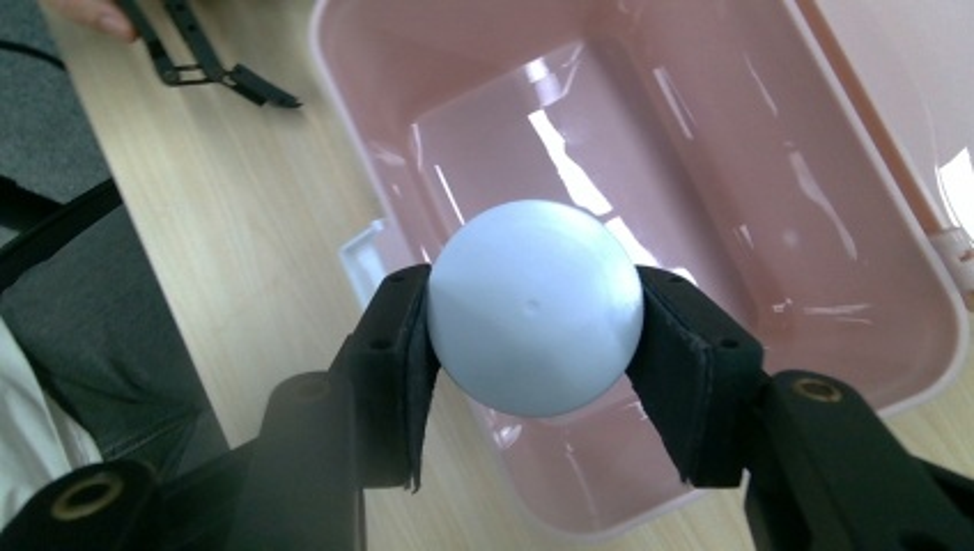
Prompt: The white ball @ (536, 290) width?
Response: Roughly 3.7 cm.

